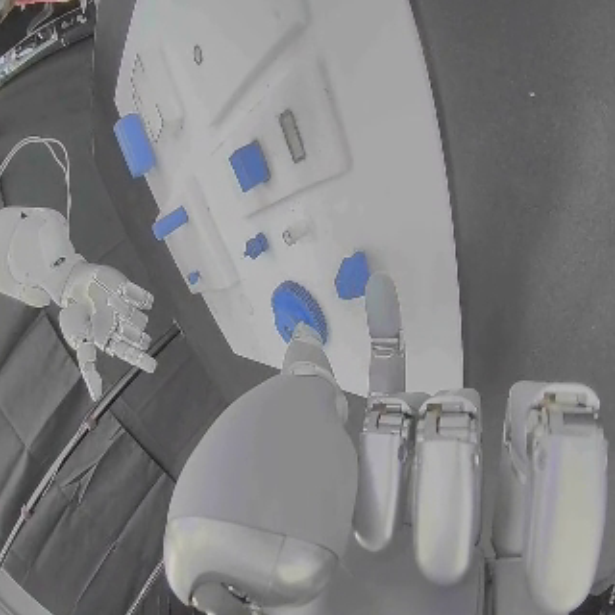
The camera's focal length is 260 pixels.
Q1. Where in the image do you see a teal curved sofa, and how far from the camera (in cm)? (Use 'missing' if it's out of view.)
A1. missing

Q2. I want to know how far the gear @ (298, 312) is from the camera. (Use 'missing' if it's out of view.)
A2. Approx. 21.9 cm

Q3. Point to the board. (Use 'missing' if it's out of view.)
A3. (362, 133)

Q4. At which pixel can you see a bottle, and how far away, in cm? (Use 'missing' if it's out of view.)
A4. missing

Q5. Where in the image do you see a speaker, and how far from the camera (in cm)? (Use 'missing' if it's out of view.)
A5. missing

